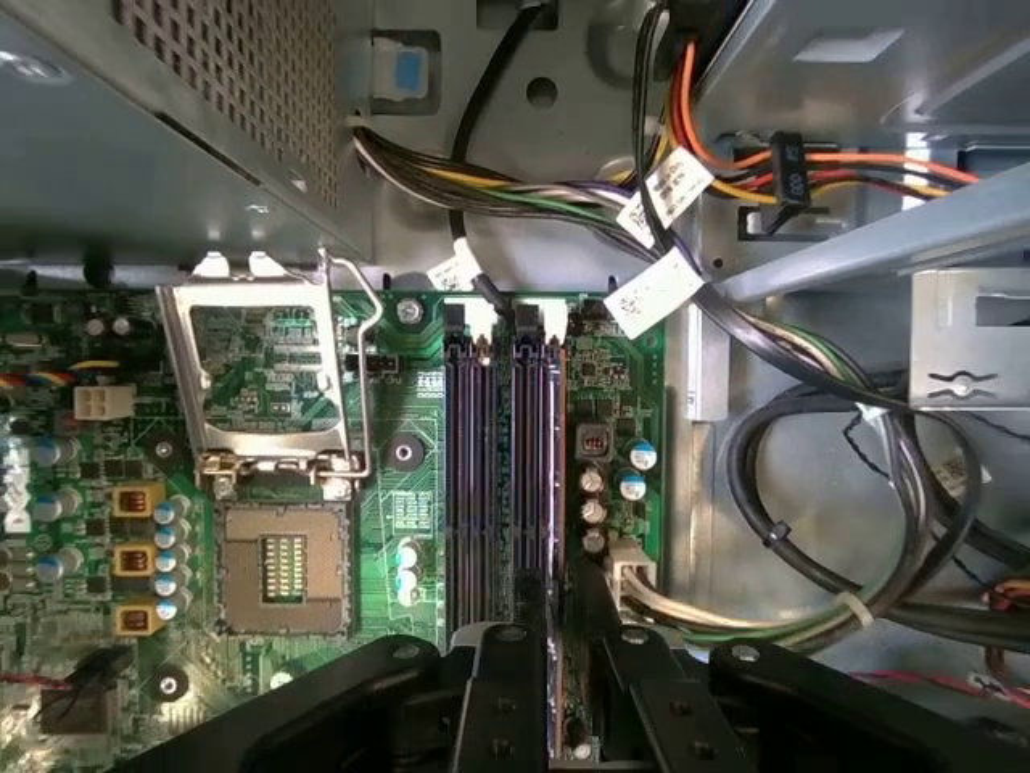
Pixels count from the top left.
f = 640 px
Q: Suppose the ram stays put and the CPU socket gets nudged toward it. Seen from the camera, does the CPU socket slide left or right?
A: right
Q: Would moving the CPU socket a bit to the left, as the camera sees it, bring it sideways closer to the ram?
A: no
